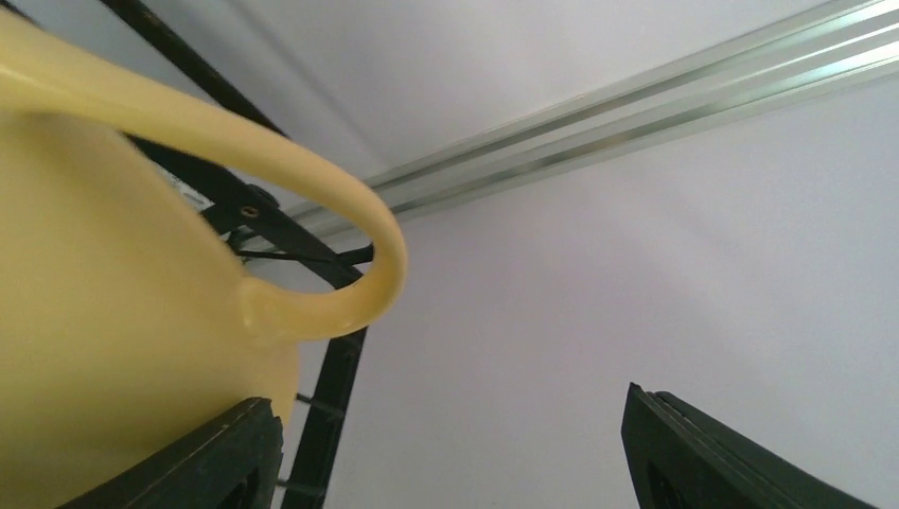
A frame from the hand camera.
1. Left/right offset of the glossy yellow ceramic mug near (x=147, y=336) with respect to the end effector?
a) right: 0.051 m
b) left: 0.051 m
b
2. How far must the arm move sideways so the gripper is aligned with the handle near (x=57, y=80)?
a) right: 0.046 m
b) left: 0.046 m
b
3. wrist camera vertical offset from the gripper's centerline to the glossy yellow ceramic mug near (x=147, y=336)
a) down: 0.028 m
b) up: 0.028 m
b
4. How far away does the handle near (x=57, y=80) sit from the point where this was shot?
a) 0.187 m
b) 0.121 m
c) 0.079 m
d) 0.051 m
d
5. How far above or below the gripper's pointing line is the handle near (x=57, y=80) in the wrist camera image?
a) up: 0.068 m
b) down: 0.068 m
a
